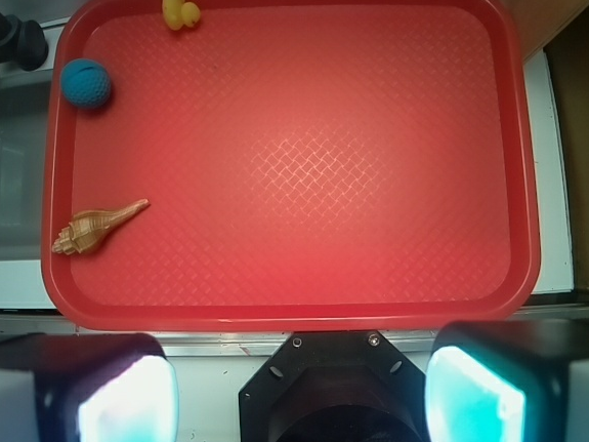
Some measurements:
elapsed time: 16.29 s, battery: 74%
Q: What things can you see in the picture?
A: A red tray, a blue ball, a shell and a small yellow toy.
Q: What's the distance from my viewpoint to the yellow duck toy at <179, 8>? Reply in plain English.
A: It's roughly 11.2 inches from the lens.
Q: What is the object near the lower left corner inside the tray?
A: It is a tan spiral shell with a long, thin end.
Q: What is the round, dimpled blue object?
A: It is a small blue ball.
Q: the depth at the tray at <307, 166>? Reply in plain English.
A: It's 11.3 inches away.
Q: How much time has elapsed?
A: The elapsed time is 16.29 s.
